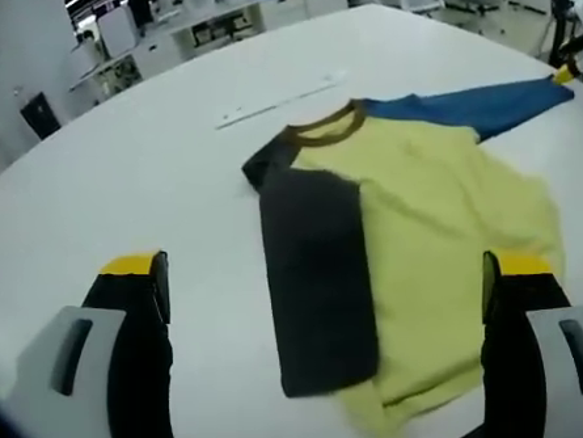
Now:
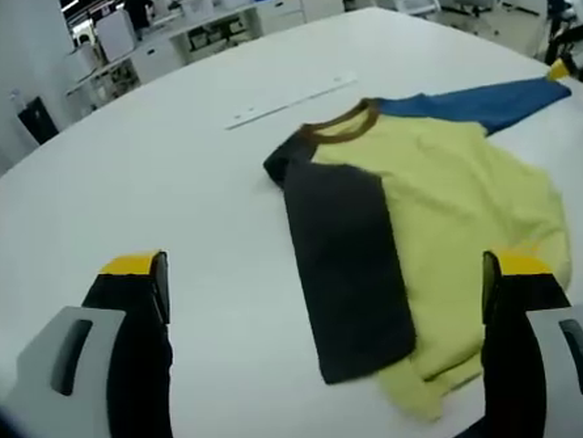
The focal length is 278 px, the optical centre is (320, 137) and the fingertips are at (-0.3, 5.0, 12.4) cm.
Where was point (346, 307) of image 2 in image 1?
[312, 321]
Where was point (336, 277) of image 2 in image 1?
[307, 287]
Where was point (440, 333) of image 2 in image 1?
[406, 357]
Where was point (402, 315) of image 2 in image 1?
[368, 334]
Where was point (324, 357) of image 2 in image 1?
[287, 371]
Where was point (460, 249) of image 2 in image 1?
[440, 263]
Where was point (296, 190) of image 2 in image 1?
[273, 196]
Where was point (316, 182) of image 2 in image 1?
[293, 189]
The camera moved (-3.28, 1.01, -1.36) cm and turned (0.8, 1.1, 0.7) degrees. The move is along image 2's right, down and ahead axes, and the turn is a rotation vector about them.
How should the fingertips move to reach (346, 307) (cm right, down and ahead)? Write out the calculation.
Same point in image 1: (312, 321)
Lens distortion: too large to triangulate
Depth by eye ≈ 21.9 cm
Right of the camera ≈ 2.4 cm
Down from the camera ≈ 15.5 cm
From the fingertips = (right, down, depth) − fingertips = (2.4, 15.5, 21.9) − (-0.3, 5.0, 12.4) = (2.7, 10.5, 9.5) cm
Would closing now pinch that exact spot? no
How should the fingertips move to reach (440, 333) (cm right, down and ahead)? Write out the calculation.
Same point in image 1: (406, 357)
Lens distortion: too large to triangulate
Depth by eye ≈ 17.6 cm
Right of the camera ≈ 10.2 cm
Down from the camera ≈ 16.7 cm
From the fingertips = (right, down, depth) − fingertips = (10.2, 16.7, 17.6) − (-0.3, 5.0, 12.4) = (10.5, 11.7, 5.2) cm
Would closing now pinch that exact spot? no
